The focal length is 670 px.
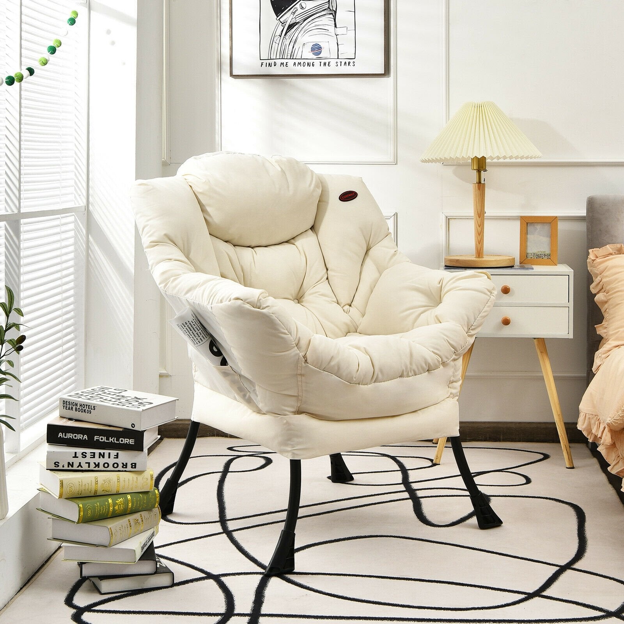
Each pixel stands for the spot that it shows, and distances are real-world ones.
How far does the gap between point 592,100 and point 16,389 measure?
2.25 m

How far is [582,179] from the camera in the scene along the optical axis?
260cm

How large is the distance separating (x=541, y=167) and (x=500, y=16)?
592 mm

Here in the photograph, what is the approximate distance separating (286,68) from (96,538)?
74.1 inches

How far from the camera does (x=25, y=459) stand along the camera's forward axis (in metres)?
1.86

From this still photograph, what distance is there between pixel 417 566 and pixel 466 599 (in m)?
0.17

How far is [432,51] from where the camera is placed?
102 inches

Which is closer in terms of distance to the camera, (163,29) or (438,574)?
(438,574)

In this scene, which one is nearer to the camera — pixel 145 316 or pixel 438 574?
pixel 438 574

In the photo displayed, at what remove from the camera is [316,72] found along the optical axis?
262 cm

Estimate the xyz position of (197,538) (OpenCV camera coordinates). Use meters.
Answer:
(-0.30, 0.60, 1.77)

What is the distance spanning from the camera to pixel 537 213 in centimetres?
262

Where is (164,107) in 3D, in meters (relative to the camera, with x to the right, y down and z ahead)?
(-0.58, -0.80, 2.63)

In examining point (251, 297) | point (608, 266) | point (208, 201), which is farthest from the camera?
point (608, 266)

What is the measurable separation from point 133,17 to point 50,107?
1.62 feet

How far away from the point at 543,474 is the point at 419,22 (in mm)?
1732

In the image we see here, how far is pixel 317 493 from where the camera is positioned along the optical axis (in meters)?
2.09

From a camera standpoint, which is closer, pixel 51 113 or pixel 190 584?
pixel 190 584

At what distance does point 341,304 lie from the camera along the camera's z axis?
2117 mm

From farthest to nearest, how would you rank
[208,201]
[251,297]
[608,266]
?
[608,266] > [208,201] > [251,297]

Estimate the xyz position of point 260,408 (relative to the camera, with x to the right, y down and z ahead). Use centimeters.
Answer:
(-12, 23, 158)

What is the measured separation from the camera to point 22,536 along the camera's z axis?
1526mm

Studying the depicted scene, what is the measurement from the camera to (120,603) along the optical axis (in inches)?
57.3
